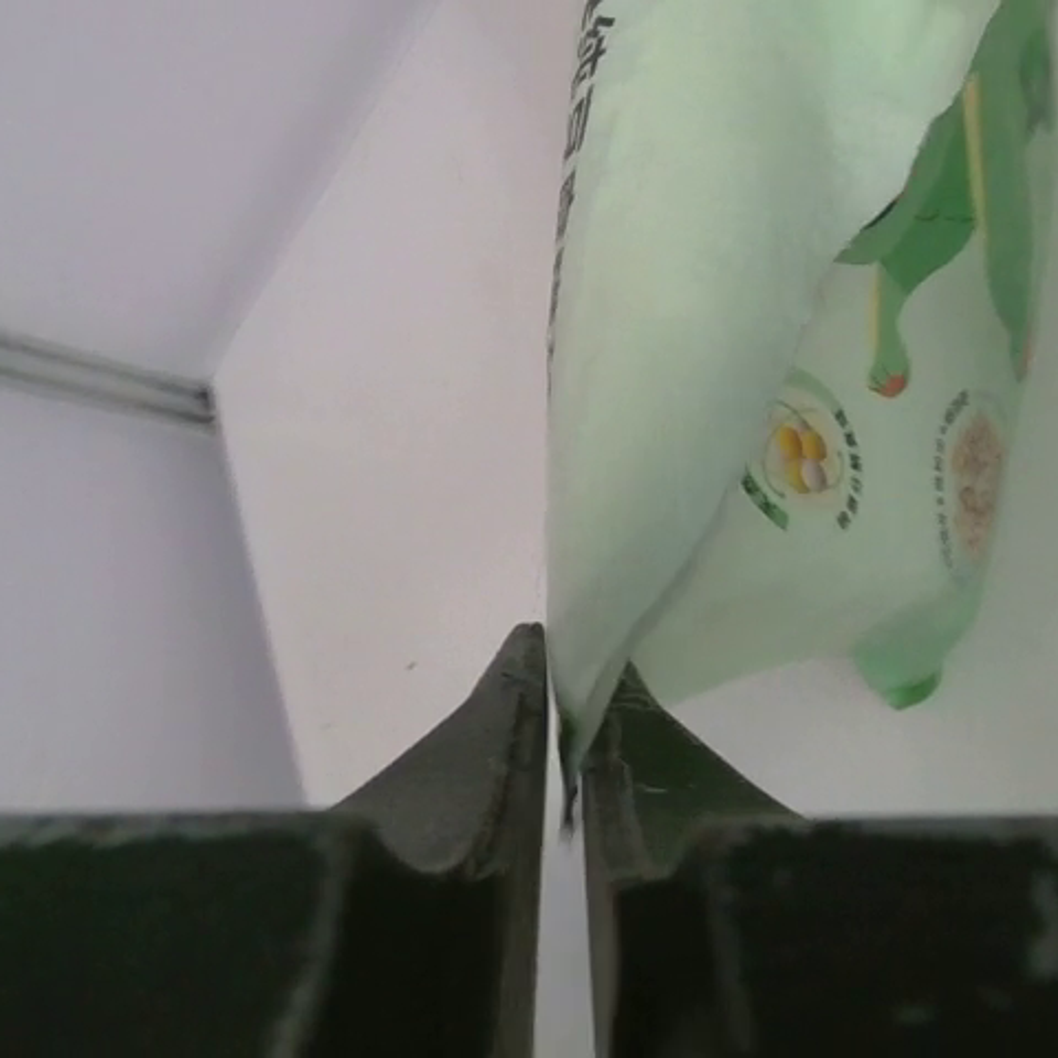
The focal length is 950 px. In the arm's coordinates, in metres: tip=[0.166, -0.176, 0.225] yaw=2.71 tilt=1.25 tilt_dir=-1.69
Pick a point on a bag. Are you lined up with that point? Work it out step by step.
Bag: at (812, 159)
Spot straight below the gripper: (1033, 705)
Error right in the picture ~ 0.046 m, ignoring height (the point only appears left of the landing spot because of the viewpoint)
Error up in the picture ~ 0.068 m
Picture right, in the arm's axes = (cos(yaw), sin(yaw)) = (cos(2.71), sin(2.71)) = (-0.908, 0.418)
Picture up, in the arm's axes = (-sin(yaw), cos(yaw)) = (-0.418, -0.908)
Move = error right * picture right + error up * picture up = 0.046 * (-0.908, 0.418) + 0.068 * (-0.418, -0.908) = (-0.070, -0.043) m
Goal = tip + move = (0.166, -0.176) + (-0.070, -0.043) = (0.096, -0.219) m
Length of the move = sqrt((-0.070)**2 + (-0.043)**2) = 0.082 m
Lined up (within 0.02 m)? 0.082 >= 0.02, so no
